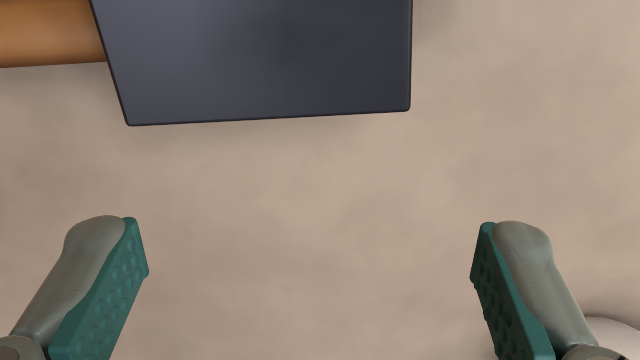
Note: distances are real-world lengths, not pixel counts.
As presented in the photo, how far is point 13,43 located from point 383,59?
0.13m

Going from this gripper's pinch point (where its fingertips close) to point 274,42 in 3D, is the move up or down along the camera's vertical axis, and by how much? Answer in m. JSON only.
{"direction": "up", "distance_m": 0.057}

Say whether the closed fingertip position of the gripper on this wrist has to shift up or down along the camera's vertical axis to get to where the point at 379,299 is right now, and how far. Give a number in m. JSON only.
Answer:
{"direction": "down", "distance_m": 0.055}

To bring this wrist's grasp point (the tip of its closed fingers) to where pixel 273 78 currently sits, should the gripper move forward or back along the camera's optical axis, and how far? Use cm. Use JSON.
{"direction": "forward", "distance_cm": 6.4}

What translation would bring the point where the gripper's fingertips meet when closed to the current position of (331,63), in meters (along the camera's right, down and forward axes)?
(0.006, -0.052, 0.061)

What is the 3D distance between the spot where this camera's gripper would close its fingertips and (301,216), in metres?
0.17

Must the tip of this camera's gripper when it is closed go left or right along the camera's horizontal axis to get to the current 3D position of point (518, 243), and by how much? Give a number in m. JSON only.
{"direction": "right", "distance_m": 0.040}

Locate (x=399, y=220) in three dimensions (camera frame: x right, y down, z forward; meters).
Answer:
(0.041, 0.021, 0.287)

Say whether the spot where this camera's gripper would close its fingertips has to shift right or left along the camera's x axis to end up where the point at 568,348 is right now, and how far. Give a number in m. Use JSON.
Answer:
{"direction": "right", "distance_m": 0.042}

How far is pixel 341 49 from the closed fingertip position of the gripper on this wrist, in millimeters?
81

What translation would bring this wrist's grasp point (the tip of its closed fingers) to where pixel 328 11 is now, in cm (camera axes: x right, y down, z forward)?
(0.5, -6.5, 5.2)

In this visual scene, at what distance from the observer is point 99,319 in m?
0.10

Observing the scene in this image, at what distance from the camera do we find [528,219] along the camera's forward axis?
28.5cm

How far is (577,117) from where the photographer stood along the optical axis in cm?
25.1

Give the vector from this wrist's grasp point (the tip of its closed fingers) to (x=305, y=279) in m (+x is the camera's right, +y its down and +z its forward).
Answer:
(-0.006, 0.042, 0.192)

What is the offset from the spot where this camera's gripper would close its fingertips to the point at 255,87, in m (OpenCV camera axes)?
(-0.019, -0.045, 0.066)

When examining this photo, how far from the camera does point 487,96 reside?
0.808 ft

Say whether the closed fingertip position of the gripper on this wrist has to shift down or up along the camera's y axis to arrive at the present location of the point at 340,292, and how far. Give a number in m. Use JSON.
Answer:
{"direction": "down", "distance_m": 0.050}

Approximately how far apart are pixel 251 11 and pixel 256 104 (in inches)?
1.25
